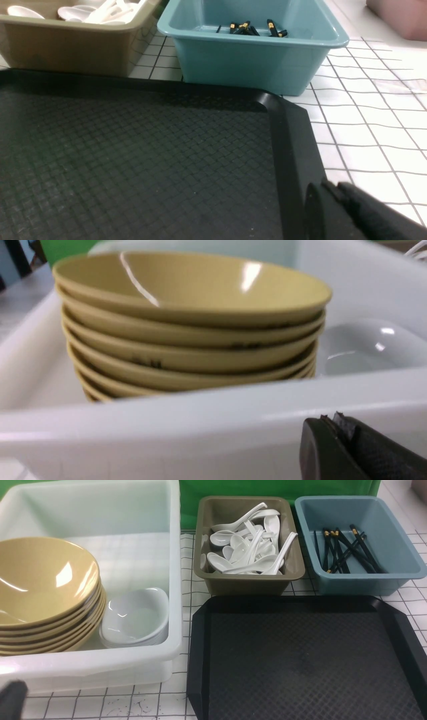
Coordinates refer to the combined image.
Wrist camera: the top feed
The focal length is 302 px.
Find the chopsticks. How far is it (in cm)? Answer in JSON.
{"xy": [250, 29], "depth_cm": 54.9}
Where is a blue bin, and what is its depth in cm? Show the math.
Pixel: (253, 66)
Edge pixels: (175, 47), (339, 47)
Apparent size = 339 - 175 = 164 px
Actual size ~ 18.8 cm
Distance from the camera = focal length * actual size / apparent size = 302 * 18.8 / 164 = 34.6 cm
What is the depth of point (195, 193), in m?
0.273
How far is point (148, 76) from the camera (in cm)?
44.7
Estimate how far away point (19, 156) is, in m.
0.312
